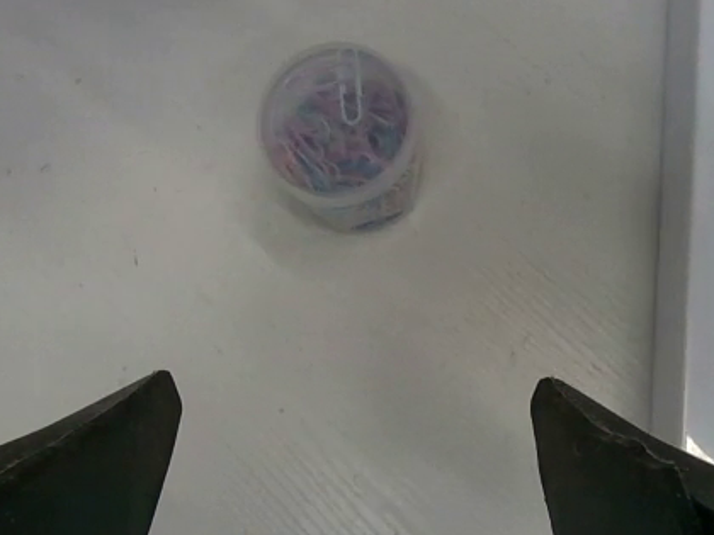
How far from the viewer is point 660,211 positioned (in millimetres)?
271

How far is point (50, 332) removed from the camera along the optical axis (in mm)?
311

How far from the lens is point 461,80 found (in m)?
0.30

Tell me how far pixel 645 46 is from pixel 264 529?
0.26 m

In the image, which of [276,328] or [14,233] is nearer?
[276,328]

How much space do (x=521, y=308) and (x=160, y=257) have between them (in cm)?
16.2

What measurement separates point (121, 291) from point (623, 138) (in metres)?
0.23

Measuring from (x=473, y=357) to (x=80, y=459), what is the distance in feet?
0.64

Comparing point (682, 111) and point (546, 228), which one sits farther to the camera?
point (546, 228)

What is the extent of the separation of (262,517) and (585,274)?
17.1cm

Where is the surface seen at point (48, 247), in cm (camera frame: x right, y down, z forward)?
(-14.5, -0.9, 31.8)

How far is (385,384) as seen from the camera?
27.9cm

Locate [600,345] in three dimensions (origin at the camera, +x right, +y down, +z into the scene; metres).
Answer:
(0.100, 0.032, 0.266)

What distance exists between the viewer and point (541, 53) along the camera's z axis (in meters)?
0.29

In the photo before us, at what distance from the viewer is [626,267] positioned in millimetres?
270

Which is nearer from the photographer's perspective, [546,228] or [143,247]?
[546,228]

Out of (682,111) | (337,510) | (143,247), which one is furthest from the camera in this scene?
(143,247)

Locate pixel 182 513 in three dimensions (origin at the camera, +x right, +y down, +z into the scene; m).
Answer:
(-0.076, 0.108, 0.285)

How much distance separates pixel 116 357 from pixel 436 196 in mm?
161

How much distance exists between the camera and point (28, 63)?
13.24 inches

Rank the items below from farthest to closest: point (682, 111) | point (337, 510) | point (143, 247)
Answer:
1. point (143, 247)
2. point (337, 510)
3. point (682, 111)

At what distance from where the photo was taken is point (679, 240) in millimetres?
257

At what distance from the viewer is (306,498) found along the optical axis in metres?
0.28
